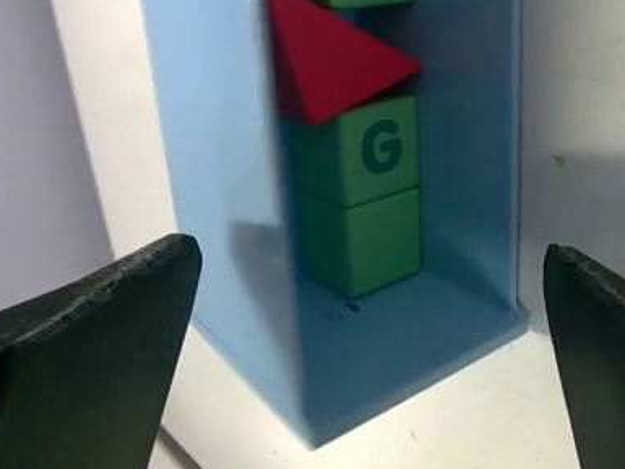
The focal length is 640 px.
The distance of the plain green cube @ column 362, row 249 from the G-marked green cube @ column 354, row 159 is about 28 millimeters.
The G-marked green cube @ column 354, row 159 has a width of 28 millimeters.
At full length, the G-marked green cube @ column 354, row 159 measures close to 39 millimeters.
